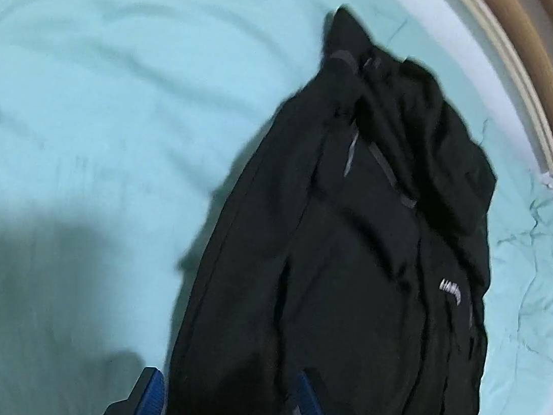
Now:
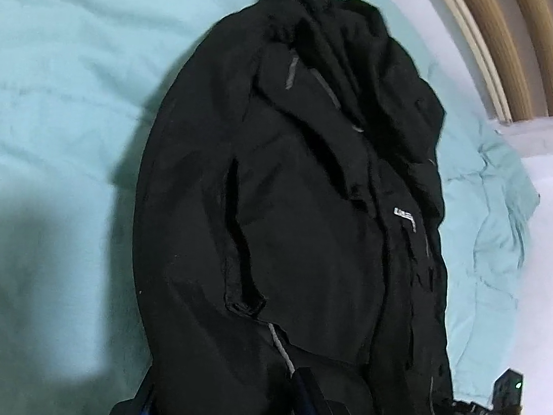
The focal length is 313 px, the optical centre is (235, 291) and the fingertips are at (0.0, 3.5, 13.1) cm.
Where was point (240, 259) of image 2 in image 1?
[278, 357]
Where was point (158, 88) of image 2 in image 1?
[226, 179]
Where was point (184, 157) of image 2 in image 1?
[242, 261]
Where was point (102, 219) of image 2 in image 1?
[167, 305]
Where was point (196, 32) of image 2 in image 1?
[263, 115]
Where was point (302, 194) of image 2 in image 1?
[352, 283]
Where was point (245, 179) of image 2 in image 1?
[295, 279]
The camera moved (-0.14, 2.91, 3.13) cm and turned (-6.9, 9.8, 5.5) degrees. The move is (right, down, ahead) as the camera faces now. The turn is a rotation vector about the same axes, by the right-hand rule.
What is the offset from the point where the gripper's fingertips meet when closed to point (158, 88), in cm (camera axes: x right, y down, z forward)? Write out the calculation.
Same point in image 1: (226, 179)
Lens distortion: too large to triangulate
Depth ≈ 16.4 cm
Right of the camera ≈ -4.9 cm
Down from the camera ≈ -13.0 cm
Offset = (right, down, depth) − fingertips = (-4.9, -13.0, 16.4) − (0.0, 3.5, 13.1) = (-4.9, -16.5, 3.3) cm
Between the fingers? no
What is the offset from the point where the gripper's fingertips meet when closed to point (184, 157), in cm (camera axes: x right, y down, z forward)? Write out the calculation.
Same point in image 1: (242, 261)
Lens distortion: too large to triangulate
Depth ≈ 13.3 cm
Right of the camera ≈ -2.3 cm
Down from the camera ≈ -6.2 cm
Offset = (right, down, depth) − fingertips = (-2.3, -6.2, 13.3) − (0.0, 3.5, 13.1) = (-2.3, -9.7, 0.2) cm
Between the fingers? no
